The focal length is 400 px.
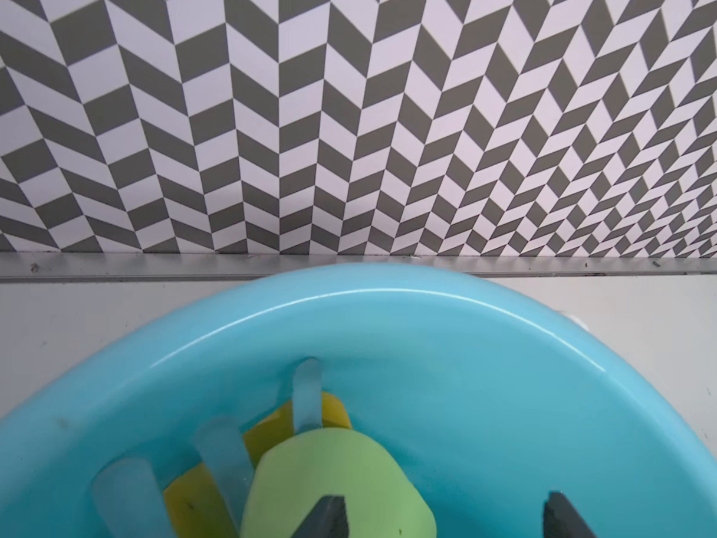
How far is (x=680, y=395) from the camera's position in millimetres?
366

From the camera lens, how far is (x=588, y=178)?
34.5 cm

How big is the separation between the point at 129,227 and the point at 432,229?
24.7cm

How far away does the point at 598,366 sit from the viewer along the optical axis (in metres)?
0.12

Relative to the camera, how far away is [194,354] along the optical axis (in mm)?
107

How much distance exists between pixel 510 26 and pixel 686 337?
0.40m

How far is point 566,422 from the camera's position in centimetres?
13.9

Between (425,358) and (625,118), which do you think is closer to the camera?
(425,358)

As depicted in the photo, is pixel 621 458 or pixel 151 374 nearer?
pixel 151 374

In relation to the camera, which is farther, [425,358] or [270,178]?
[270,178]

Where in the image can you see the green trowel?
[313, 468]

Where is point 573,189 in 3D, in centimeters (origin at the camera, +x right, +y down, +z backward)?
(20.7, -7.1, -35.4)

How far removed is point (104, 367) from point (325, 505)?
0.193ft

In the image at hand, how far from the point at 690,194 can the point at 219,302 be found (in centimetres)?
48.5

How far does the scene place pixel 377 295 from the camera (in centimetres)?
12.5

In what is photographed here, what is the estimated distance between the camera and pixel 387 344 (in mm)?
145

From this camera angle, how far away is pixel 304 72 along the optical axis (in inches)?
9.55

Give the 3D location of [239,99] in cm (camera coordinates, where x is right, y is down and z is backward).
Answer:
(-7.0, -9.6, -25.1)
